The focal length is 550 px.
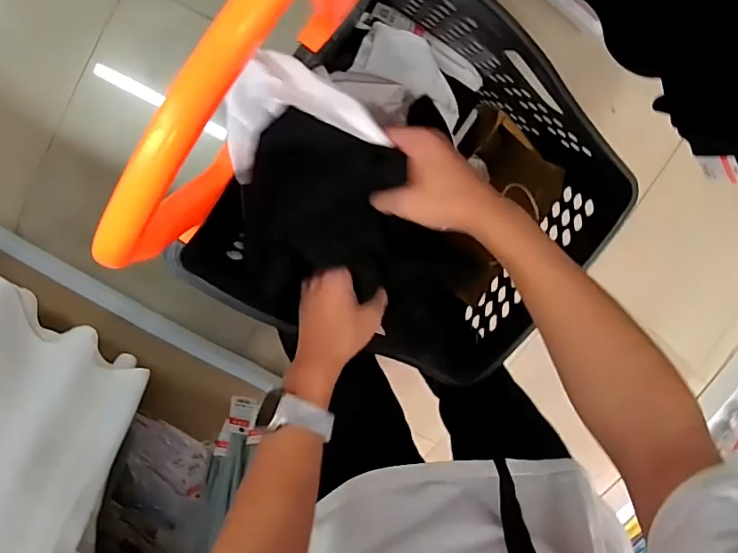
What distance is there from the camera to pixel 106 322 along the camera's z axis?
111.4 centimetres

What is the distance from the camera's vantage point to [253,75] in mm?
412

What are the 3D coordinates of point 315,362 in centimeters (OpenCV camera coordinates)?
(-4.6, 7.5, 47.8)

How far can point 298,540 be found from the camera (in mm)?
415

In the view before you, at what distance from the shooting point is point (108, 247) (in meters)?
0.267

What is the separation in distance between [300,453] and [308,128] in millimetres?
260

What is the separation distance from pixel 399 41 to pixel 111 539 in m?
0.931

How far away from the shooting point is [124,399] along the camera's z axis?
69.7cm

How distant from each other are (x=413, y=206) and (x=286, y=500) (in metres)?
0.257

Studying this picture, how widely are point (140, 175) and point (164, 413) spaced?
107.2cm

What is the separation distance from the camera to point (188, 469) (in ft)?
2.983

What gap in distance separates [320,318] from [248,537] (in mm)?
203

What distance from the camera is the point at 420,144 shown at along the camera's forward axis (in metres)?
0.448

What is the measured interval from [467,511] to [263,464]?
8.25 inches

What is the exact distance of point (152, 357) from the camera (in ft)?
3.668

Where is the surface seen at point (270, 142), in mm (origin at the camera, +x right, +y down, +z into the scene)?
(-77, -108, 426)

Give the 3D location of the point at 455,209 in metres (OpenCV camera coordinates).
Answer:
(0.069, -0.053, 0.431)

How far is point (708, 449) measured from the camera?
1.044ft
